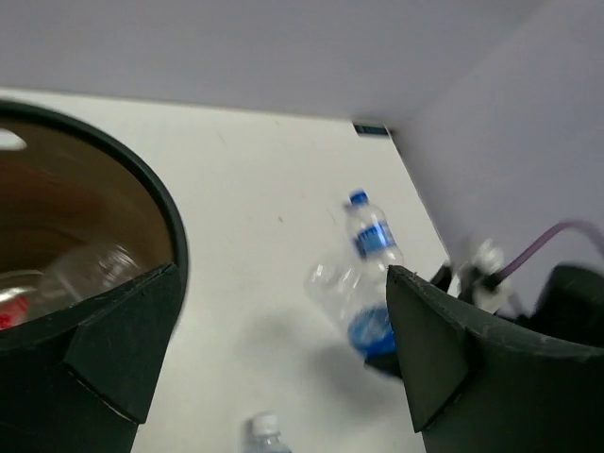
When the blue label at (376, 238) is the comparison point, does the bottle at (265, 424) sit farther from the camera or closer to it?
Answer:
Closer.
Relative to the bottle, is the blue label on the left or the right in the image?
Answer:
Right.
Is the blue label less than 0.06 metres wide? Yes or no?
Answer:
Yes.
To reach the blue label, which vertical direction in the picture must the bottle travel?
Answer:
Up.
